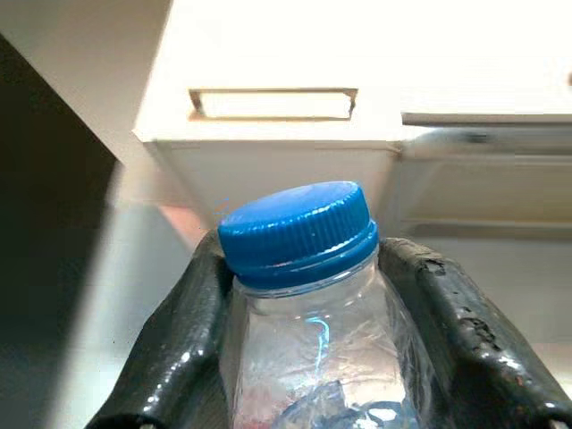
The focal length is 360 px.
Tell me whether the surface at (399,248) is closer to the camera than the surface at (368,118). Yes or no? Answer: yes
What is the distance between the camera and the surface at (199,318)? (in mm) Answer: 61 millimetres
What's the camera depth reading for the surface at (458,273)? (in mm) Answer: 69 millimetres
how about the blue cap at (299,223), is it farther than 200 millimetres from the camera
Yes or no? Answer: no
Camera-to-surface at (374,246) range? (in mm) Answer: 75 millimetres
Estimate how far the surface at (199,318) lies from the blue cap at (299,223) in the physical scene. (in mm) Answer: 24 millimetres
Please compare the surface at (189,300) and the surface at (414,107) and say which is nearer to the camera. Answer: the surface at (189,300)
